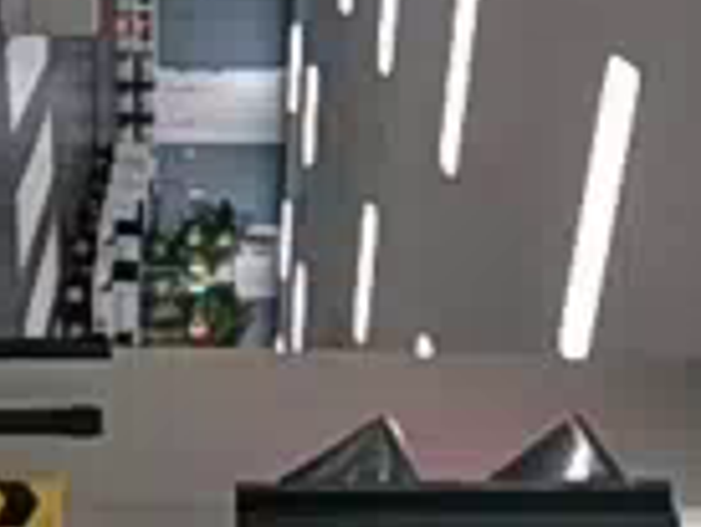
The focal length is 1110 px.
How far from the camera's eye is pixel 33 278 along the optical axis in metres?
7.580

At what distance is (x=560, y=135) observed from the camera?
16.604 feet

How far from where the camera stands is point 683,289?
151.55 inches

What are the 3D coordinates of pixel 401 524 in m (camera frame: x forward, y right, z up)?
(1.841, 0.076, -0.427)

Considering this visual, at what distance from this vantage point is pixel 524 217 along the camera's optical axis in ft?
18.055

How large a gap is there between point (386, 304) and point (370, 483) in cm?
687.9

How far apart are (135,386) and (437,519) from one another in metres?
1.384

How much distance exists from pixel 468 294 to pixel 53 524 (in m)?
4.234

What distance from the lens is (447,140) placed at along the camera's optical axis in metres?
6.978

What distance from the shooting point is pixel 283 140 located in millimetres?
13597

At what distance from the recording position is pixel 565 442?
2.092 m

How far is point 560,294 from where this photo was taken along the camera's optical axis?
4.990m

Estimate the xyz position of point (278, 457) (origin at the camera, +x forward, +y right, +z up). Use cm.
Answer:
(278.3, -18.6, -48.9)

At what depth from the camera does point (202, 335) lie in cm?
1067.2

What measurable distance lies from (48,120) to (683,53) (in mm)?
5677

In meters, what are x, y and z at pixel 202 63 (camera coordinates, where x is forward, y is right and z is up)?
(13.199, -1.792, 2.364)
